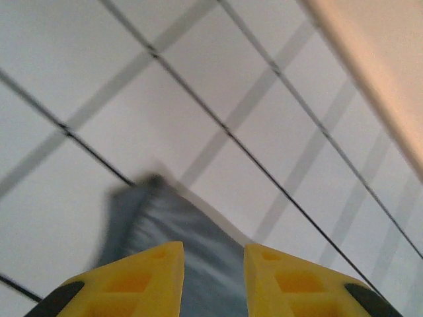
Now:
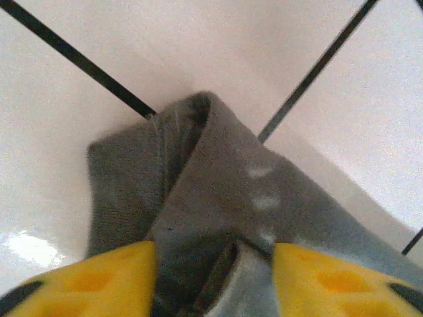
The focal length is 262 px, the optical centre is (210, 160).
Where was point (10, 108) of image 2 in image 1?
[70, 179]
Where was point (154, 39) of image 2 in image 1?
[133, 154]
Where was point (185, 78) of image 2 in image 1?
[144, 169]
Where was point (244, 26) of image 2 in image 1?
[169, 150]
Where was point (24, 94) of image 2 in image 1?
[78, 174]
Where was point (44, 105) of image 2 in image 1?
[85, 178]
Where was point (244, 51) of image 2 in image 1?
[169, 159]
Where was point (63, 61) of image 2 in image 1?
[96, 161]
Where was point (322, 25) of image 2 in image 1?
[200, 150]
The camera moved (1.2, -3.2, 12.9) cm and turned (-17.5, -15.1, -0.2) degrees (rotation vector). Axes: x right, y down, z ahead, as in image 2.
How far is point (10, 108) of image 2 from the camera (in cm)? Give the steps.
Same point in image 1: (70, 179)
Lens distortion: small
Without the rotation = (70, 179) rotated by (17.5, 15.1, 0.2) degrees = (148, 99)
Disparity in x = 148 - 10 = 138 px
Pixels from centre = 148 - 210 = -62 px
Depth = (focal length * move right - pixels from centre * move ahead) / disparity = (262 * 1.2 - (-62) * 12.9) / 138 = (314.4 - (-799.8)) / 138 = 1114.2 / 138 = 8.1 cm
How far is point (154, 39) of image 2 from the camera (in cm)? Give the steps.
Same point in image 1: (133, 154)
Lens distortion: small
Without the rotation = (133, 154) rotated by (17.5, 15.1, 0.2) degrees = (203, 72)
Disparity in x = 203 - 154 = 49 px
Pixels from centre = 203 - 210 = -7 px
Depth = (focal length * move right - pixels from centre * move ahead) / disparity = (262 * 1.2 - (-7) * 12.9) / 49 = (314.4 - (-90.3)) / 49 = 404.7 / 49 = 8.3 cm
